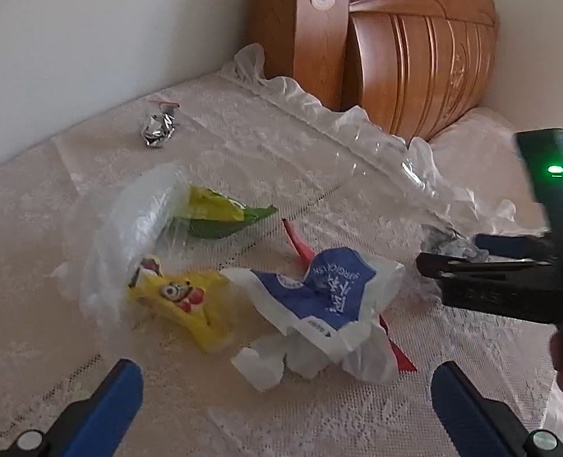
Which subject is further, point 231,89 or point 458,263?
point 231,89

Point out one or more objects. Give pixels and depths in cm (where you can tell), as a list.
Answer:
- green-yellow packet (223, 217): 27.1 cm
- small foil wrapper (156, 127): 36.2 cm
- wooden headboard (408, 51): 67.3 cm
- yellow snack packet (183, 304): 20.3 cm
- white-and-blue plastic bag (327, 311): 20.9 cm
- clear plastic bag (131, 240)

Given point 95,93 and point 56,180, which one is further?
point 95,93

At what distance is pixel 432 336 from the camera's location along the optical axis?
0.260 meters

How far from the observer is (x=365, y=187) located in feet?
1.217

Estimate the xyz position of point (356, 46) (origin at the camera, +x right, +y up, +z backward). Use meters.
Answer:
(0.125, 0.313, -0.542)

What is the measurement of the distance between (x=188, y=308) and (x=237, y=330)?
4.9 centimetres

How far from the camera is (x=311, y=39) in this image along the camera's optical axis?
18.74 inches

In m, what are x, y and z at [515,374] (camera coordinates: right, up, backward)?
(0.207, -0.122, -0.243)

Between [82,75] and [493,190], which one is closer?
[82,75]

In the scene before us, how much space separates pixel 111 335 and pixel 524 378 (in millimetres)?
342

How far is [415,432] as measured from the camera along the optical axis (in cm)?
20.4

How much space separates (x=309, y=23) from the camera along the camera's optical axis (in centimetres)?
45.7

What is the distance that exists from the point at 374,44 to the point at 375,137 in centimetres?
27.7

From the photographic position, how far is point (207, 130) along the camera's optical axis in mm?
401

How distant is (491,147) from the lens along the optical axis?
1.213 m

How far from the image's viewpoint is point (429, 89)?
2.679 ft

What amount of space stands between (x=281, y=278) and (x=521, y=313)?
15.2 centimetres
